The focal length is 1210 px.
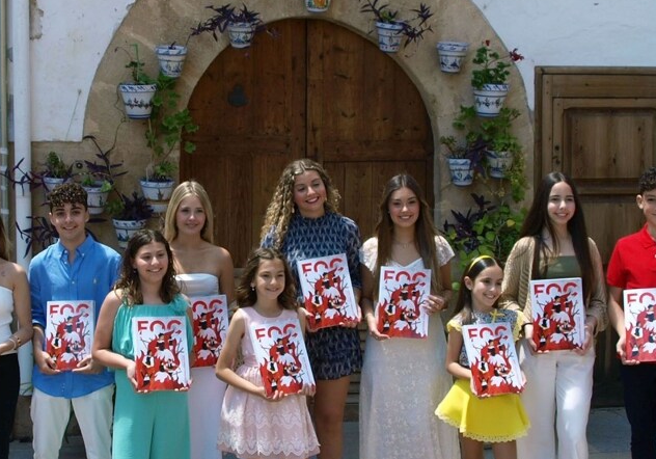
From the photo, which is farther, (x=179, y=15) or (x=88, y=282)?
(x=179, y=15)

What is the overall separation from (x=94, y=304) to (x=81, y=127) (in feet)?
7.37

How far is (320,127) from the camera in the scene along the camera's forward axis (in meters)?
7.65

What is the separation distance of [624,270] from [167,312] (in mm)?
2013

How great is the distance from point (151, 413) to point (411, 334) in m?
1.15

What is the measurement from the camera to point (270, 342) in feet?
16.0

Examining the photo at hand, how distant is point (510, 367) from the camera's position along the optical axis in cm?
497

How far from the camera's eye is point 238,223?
7621 millimetres

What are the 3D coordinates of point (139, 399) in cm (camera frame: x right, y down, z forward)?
(-76, 69, 484)

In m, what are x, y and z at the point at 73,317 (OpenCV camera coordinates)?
(-1.08, 0.37, 5.11)

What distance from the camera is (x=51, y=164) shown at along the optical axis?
281 inches

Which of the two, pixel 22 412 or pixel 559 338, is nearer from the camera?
pixel 559 338

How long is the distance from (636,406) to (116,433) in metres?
2.24

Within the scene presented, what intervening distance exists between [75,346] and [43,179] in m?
2.24

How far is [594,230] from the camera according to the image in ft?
25.6

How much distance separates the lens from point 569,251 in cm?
523

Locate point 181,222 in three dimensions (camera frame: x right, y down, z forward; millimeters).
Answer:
(-630, -29, 5176)

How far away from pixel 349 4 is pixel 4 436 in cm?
360

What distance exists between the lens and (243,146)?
761 cm

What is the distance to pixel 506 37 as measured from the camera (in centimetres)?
765
